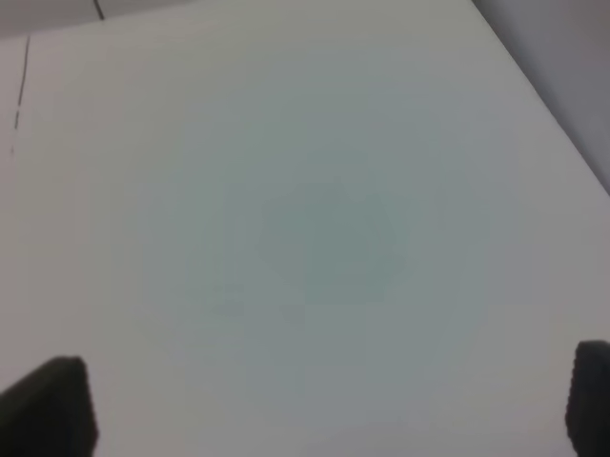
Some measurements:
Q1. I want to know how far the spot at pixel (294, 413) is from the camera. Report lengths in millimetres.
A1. 360 mm.

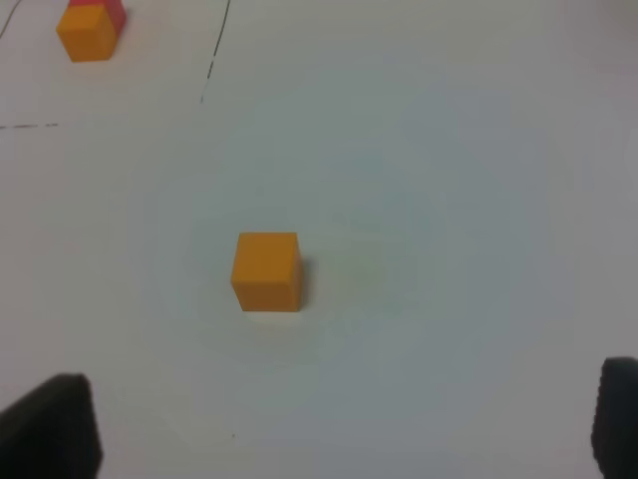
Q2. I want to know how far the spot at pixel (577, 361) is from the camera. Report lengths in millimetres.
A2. 371 mm.

